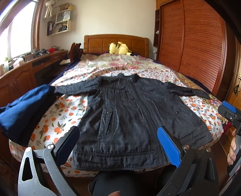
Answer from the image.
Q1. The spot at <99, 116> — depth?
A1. 265 millimeters

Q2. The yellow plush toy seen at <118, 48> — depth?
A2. 1486 millimeters

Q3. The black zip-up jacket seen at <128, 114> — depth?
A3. 288 millimeters

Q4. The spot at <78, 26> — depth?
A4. 1368 millimeters

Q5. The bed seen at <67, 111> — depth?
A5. 329 millimeters

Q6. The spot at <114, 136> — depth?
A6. 207 millimeters

